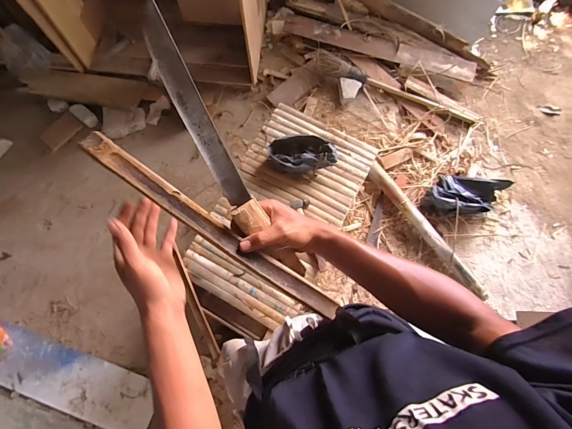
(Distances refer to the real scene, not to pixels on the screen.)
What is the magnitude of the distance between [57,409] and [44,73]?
5.110 ft

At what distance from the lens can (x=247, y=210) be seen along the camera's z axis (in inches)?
16.64

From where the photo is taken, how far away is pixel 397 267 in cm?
44.0

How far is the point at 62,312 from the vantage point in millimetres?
1385

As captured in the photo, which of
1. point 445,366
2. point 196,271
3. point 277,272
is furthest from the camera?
point 196,271

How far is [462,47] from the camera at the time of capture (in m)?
1.681

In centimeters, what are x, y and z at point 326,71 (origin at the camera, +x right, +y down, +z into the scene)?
(20.9, -74.8, 165.7)

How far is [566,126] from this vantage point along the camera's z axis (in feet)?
5.647

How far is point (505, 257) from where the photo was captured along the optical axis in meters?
1.536

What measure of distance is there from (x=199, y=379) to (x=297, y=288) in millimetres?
167

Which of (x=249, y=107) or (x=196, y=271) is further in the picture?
(x=249, y=107)

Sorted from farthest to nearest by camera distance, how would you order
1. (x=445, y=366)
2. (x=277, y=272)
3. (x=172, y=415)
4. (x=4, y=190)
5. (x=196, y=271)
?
1. (x=4, y=190)
2. (x=196, y=271)
3. (x=277, y=272)
4. (x=172, y=415)
5. (x=445, y=366)

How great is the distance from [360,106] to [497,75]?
0.831m

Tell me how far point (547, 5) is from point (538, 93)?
53.7cm

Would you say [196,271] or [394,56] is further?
[394,56]

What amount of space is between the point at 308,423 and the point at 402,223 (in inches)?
52.55

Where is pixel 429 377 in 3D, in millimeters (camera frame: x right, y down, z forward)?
(133, 152, 294)

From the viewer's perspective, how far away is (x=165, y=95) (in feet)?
5.443

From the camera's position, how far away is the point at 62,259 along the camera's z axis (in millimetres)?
1478

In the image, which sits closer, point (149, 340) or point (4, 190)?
point (149, 340)

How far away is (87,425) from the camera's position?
1.269 meters

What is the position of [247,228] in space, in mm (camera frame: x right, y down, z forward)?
(-52, 19, 431)

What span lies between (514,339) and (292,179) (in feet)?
2.717
